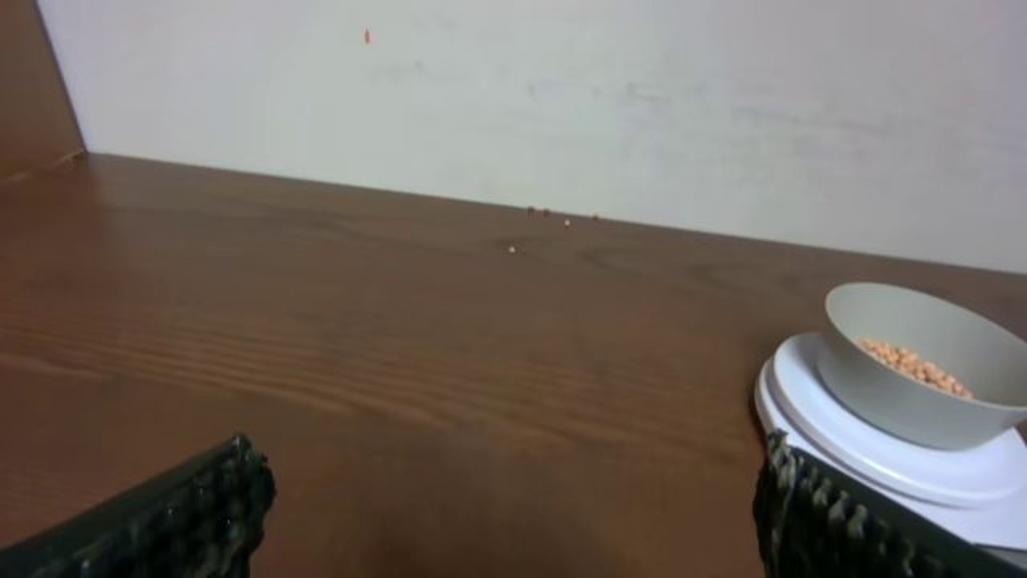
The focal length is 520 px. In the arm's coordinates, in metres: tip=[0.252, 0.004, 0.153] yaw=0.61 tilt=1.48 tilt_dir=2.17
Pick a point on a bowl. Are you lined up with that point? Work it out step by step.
Bowl: pixel (907, 408)
Spot straight below the gripper: below the image
Error right in the image: about 0.219 m
Error up in the image: about 0.139 m
Image right, in the arm's axes = (cos(yaw), sin(yaw)) = (cos(0.61), sin(0.61)) = (0.820, 0.573)
Image up, in the arm's axes = (-sin(yaw), cos(yaw)) = (-0.573, 0.820)
Move = error right * image right + error up * image up = 0.219 * (0.820, 0.573) + 0.139 * (-0.573, 0.820) = (0.100, 0.239) m
Goal = tip + move = (0.252, 0.004) + (0.100, 0.239) = (0.352, 0.243) m
Distance to move = sqrt(0.100^2 + 0.239^2) = 0.259 m
Lined up (within 0.02 m)? 0.259 >= 0.02, so no
